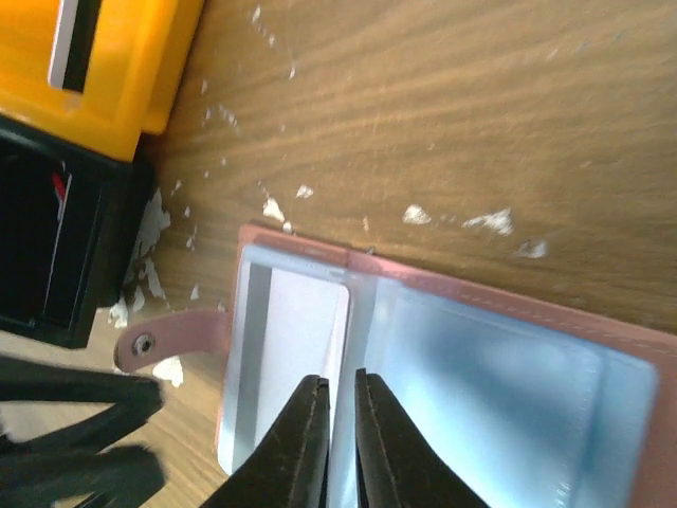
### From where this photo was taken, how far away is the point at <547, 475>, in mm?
100

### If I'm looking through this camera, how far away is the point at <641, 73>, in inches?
3.5

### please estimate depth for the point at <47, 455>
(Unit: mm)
116

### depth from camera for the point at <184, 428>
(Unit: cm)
21.4

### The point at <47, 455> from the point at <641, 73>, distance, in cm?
17.9

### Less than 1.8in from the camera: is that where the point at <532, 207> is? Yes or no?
No

